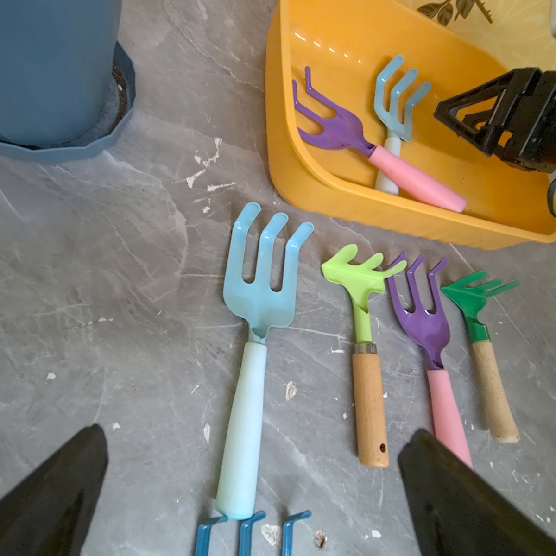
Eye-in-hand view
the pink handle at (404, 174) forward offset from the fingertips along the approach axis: 25.6cm
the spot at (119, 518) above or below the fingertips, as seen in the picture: below
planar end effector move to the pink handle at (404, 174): right 15.8cm and up 2.7cm
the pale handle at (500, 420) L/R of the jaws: right
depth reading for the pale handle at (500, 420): 29.5cm
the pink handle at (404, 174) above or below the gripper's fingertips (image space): above
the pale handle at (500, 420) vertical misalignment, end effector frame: down 16.5cm
